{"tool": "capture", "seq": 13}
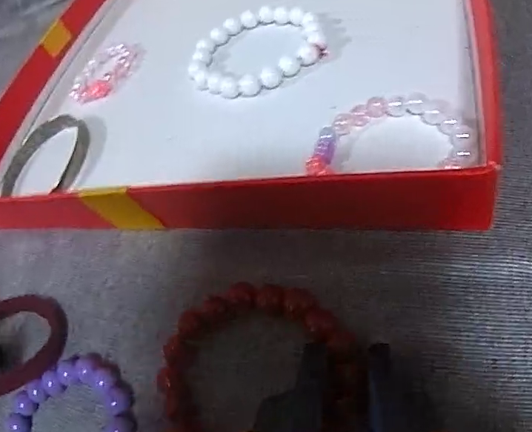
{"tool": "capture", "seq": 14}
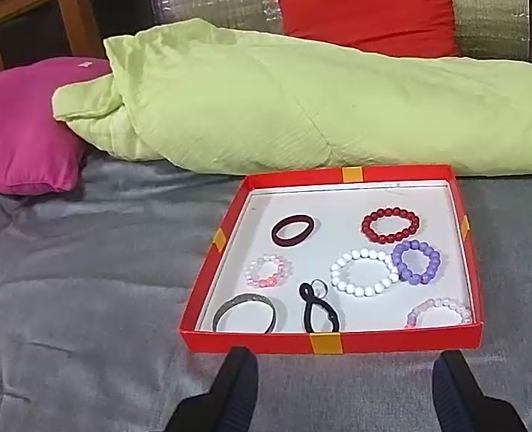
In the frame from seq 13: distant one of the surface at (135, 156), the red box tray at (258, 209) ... surface at (135, 156)
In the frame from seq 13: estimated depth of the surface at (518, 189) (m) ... 0.136
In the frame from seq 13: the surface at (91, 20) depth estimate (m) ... 0.310
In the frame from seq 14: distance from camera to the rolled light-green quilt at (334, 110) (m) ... 0.566
